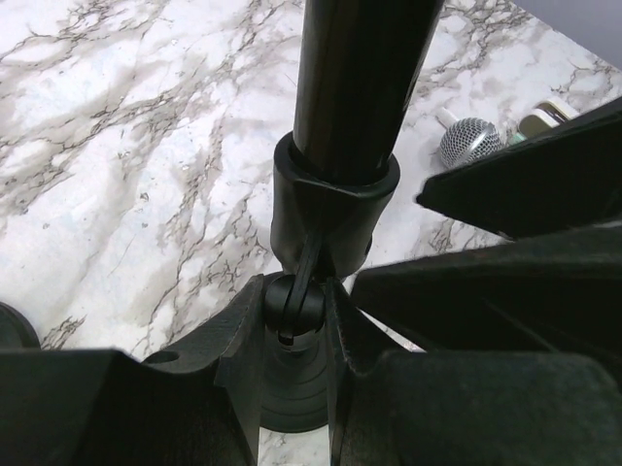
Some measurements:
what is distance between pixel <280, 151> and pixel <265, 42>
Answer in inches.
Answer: 12.3 inches
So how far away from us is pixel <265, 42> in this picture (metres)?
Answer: 0.383 metres
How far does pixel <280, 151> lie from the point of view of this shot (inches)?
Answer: 4.9 inches
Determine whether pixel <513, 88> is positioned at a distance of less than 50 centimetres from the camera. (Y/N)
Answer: Y
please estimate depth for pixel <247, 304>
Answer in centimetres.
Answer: 11.2 centimetres
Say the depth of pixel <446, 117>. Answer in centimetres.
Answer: 36.7 centimetres
